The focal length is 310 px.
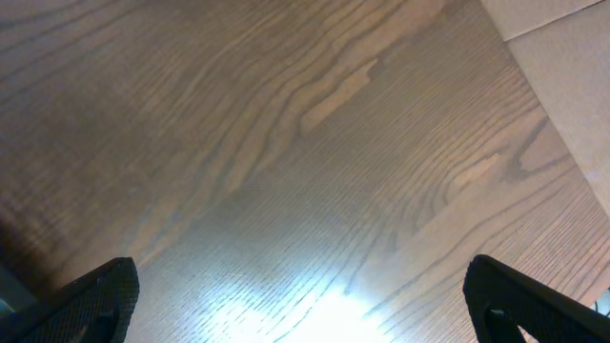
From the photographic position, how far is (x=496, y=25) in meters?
0.38

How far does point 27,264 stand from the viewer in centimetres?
29.9

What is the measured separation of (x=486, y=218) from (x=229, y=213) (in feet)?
1.06

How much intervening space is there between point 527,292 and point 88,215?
358mm

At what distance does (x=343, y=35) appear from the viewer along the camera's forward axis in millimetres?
346

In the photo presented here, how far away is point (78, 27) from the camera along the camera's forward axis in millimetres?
296

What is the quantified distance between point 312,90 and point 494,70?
0.24 m

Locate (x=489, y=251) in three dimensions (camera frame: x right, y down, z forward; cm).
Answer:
(24.4, 10.5, 40.0)

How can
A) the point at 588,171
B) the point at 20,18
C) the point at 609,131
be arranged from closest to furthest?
the point at 20,18 → the point at 609,131 → the point at 588,171

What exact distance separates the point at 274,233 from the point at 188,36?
0.23 m

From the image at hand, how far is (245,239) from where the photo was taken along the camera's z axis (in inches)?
13.33

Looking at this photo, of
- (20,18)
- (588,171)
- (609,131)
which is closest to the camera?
(20,18)

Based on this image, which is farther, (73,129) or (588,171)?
(588,171)

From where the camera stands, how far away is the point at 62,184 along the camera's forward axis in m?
0.30

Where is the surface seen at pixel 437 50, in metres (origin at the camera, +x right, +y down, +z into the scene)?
(0.162, -0.145, 0.370)

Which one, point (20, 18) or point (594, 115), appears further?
point (594, 115)

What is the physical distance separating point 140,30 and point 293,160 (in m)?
0.20

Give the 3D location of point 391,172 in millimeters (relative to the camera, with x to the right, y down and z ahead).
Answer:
(106, 3, 367)

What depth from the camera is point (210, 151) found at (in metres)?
0.33

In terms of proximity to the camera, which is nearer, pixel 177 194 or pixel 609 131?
pixel 177 194

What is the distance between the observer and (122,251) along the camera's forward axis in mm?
315

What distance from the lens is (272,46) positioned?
13.07 inches

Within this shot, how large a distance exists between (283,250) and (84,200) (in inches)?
8.25
